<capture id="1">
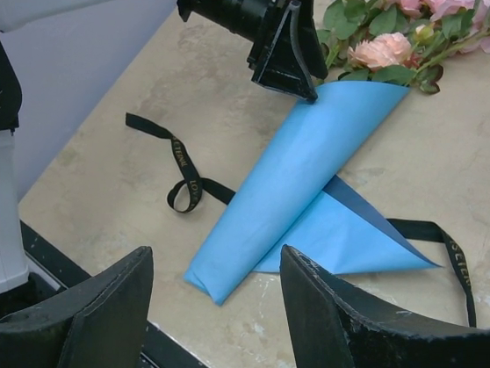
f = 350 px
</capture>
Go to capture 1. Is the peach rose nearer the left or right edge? right
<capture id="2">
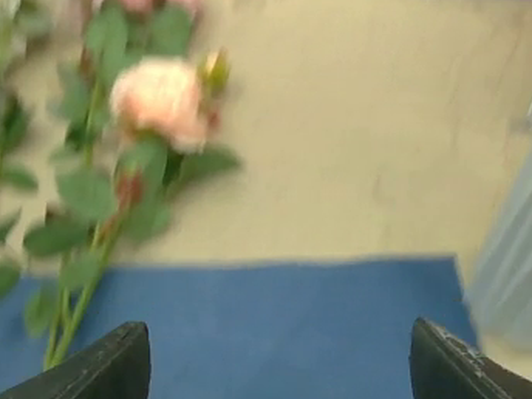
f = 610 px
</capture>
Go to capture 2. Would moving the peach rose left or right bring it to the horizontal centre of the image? right
